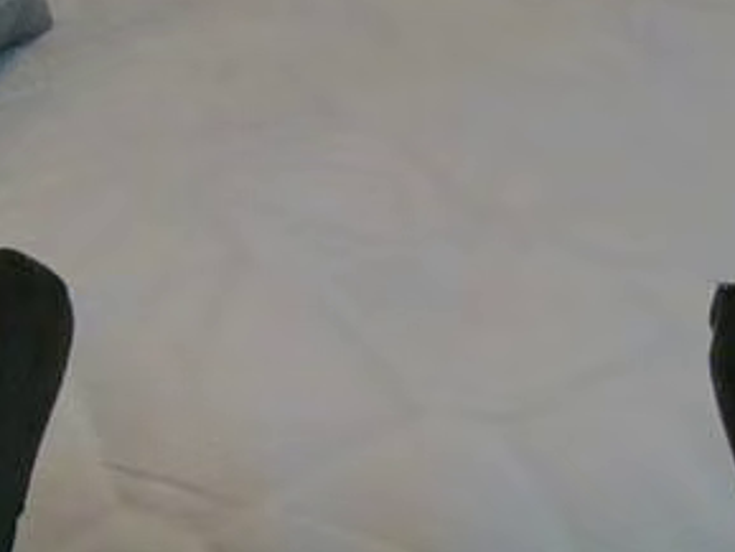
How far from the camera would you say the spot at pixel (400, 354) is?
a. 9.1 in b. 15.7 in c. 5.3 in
b. 15.7 in
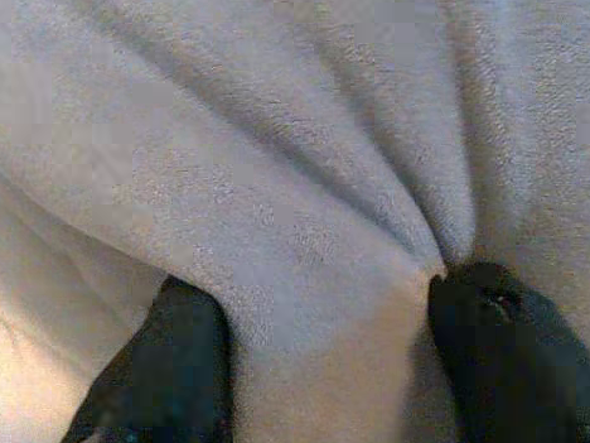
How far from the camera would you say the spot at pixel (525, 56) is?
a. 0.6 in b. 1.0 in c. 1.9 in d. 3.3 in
d. 3.3 in
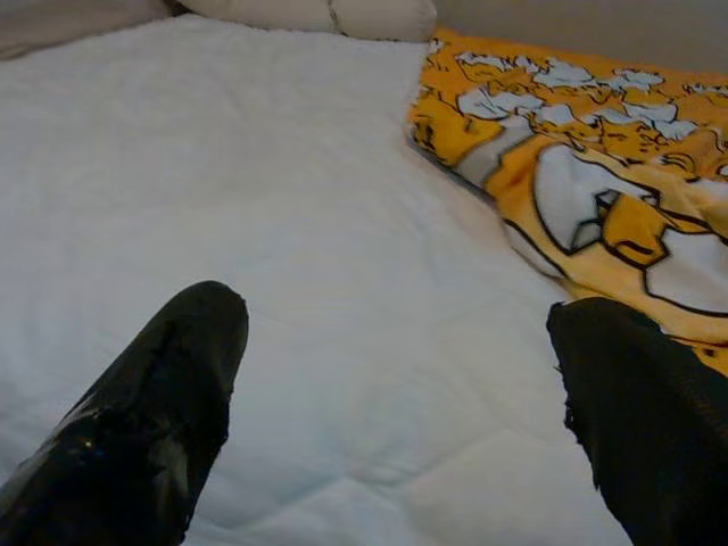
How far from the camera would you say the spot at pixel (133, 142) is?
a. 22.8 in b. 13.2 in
a. 22.8 in
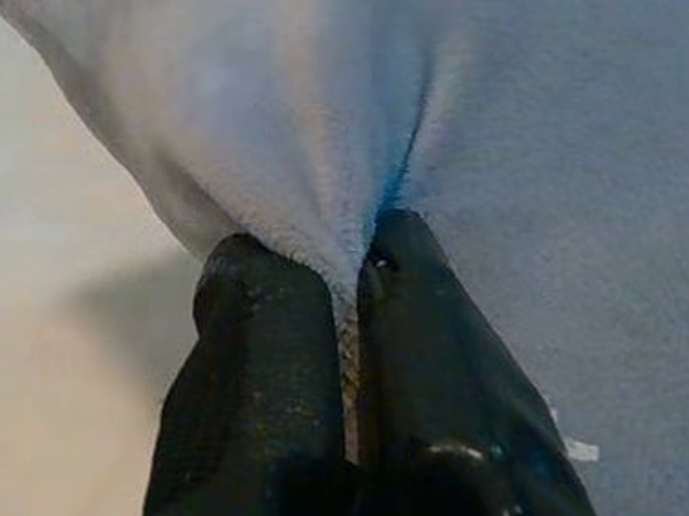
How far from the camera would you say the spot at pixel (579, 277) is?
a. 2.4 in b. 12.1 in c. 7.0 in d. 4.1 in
d. 4.1 in
